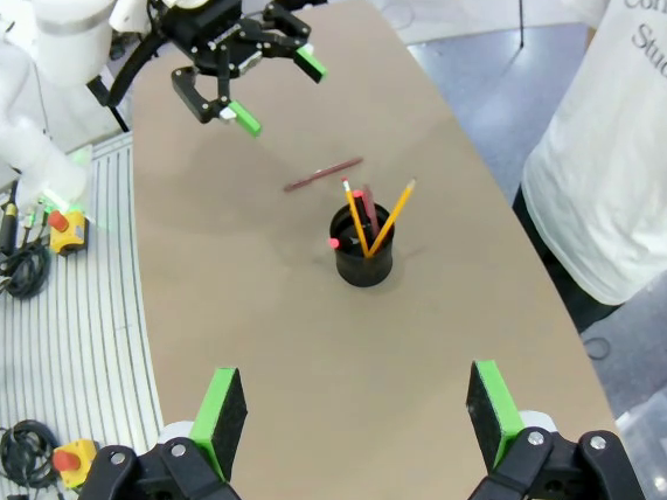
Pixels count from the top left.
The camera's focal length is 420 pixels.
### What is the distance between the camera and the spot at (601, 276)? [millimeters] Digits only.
624

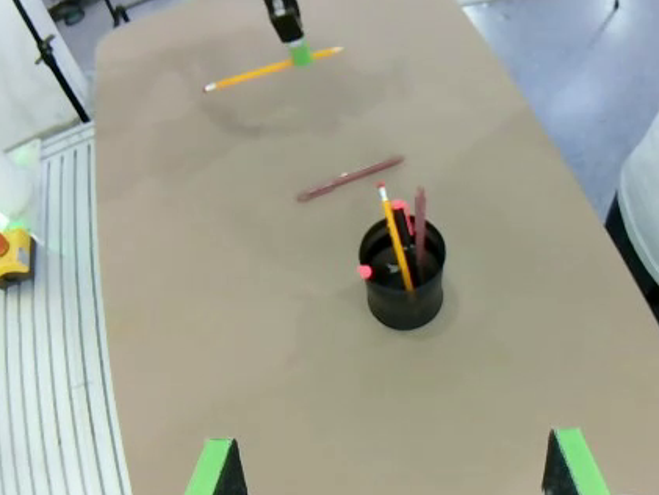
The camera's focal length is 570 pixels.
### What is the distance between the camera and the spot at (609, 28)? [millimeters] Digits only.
2096

